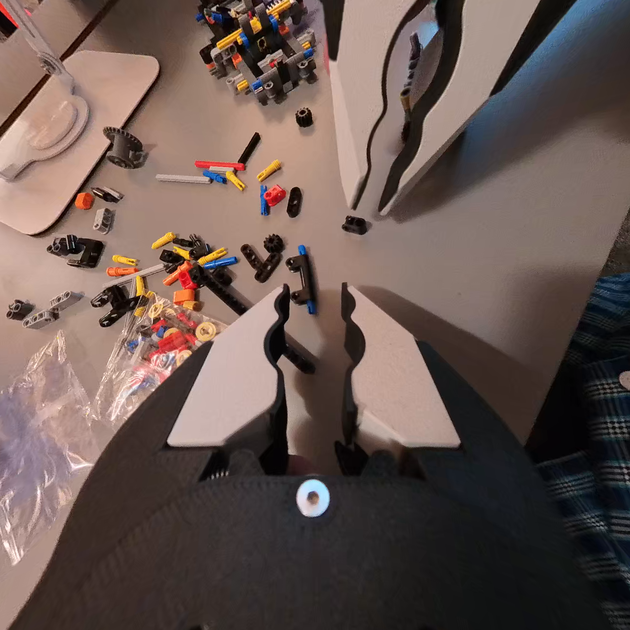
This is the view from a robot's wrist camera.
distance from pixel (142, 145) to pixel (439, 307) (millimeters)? 300
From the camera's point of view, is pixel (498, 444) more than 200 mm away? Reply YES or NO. NO
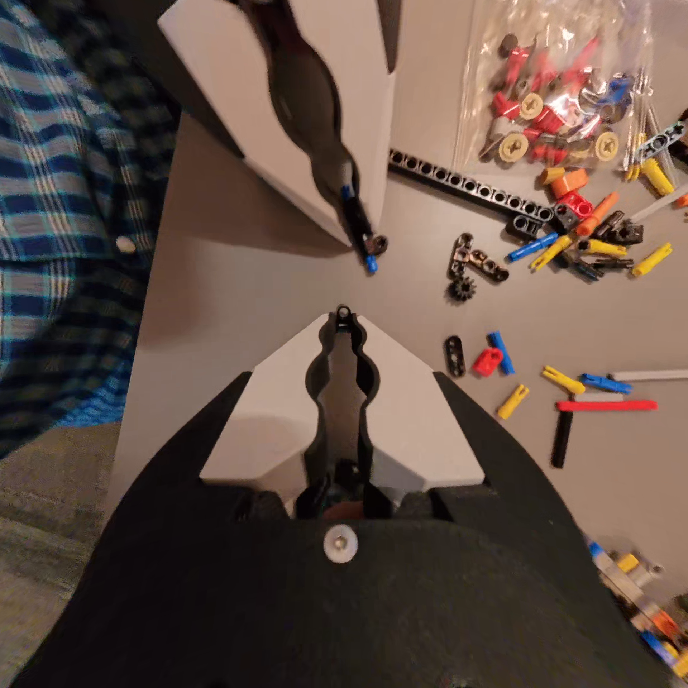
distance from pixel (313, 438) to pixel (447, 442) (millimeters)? 34
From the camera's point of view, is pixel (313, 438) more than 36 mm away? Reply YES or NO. YES
